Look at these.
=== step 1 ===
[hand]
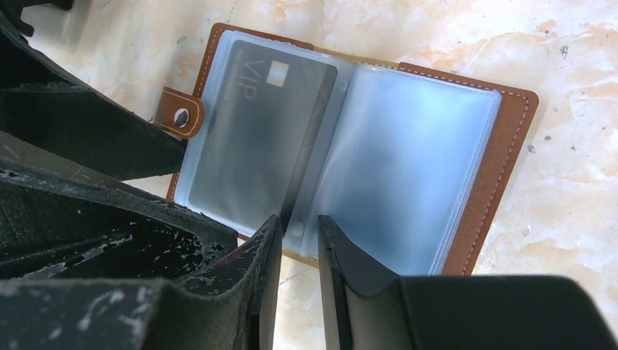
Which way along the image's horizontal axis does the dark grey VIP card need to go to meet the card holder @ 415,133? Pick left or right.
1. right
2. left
1
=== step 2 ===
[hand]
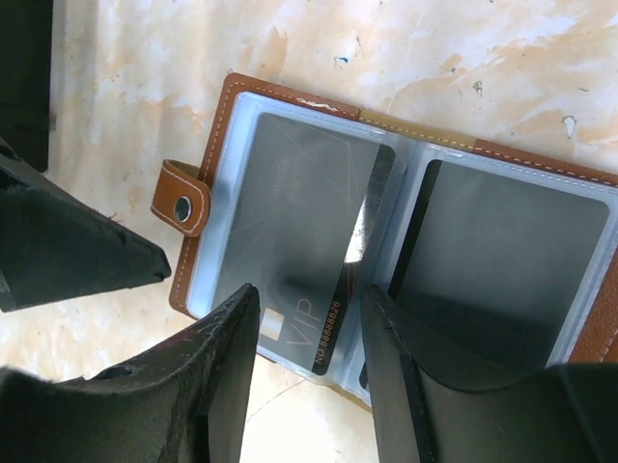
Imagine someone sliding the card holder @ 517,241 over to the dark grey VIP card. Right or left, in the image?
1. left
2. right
1
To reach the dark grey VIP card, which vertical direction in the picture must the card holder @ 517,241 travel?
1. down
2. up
2
